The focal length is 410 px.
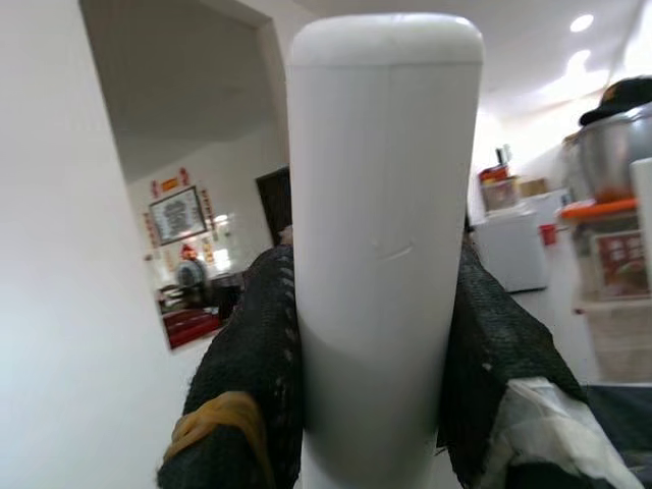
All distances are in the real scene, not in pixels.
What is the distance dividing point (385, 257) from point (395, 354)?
1.7 cm

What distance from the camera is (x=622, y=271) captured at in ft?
3.055

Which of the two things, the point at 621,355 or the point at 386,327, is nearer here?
the point at 386,327

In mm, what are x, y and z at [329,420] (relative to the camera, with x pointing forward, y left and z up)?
(68, 0, -29)

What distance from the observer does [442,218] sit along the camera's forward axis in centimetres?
6.1

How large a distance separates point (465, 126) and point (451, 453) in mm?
53

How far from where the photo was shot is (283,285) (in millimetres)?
66

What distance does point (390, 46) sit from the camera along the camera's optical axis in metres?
0.055

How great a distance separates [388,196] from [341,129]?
0.012 m

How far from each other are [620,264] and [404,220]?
1.090m

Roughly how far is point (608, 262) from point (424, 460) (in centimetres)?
105.7

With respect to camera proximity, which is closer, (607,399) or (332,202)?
(332,202)

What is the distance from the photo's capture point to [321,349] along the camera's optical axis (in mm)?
68

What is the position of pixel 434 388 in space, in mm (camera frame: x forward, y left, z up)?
(71, -18, -25)

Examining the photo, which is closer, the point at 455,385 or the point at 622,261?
the point at 455,385

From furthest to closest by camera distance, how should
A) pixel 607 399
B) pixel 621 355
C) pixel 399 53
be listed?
pixel 621 355
pixel 607 399
pixel 399 53

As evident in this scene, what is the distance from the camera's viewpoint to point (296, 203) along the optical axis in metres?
0.064

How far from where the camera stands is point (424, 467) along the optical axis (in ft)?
0.269

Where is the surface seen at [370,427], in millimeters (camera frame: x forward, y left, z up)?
(69, -7, -31)

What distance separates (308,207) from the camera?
0.201 ft

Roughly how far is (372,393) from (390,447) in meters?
0.011

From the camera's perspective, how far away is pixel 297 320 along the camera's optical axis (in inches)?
2.55

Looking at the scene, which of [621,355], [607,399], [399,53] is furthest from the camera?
[621,355]
